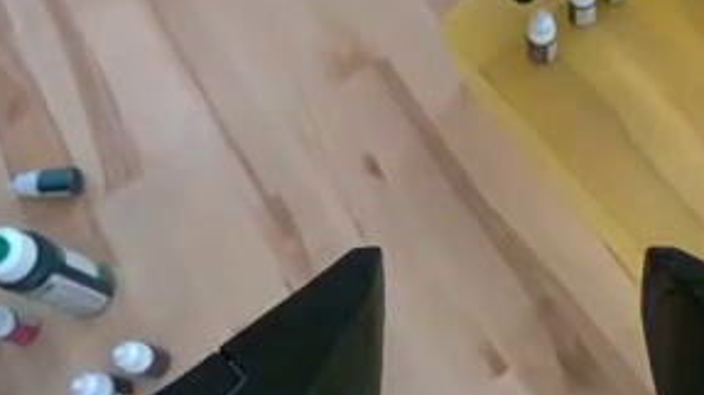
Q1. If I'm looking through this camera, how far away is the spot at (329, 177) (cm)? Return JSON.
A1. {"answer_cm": 52.8}

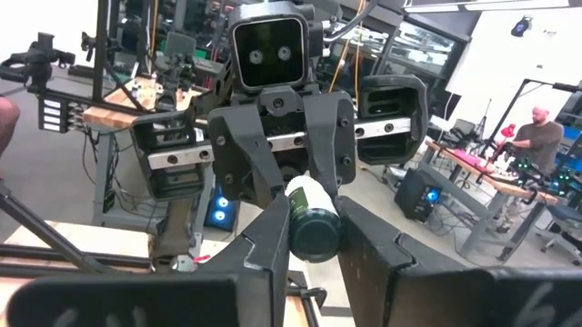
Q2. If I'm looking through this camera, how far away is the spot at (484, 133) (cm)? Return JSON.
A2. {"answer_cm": 370.5}

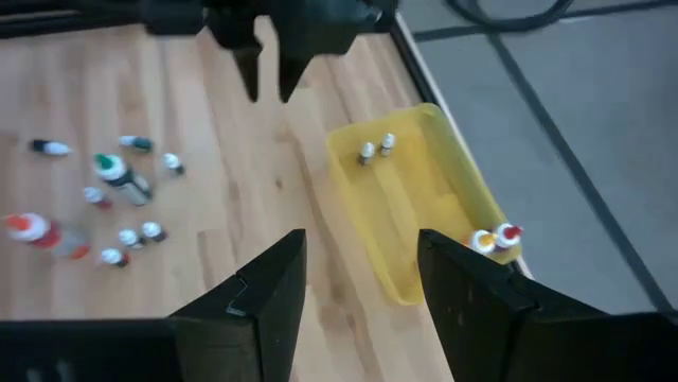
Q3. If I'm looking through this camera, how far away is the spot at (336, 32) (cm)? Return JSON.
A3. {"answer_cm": 20.1}

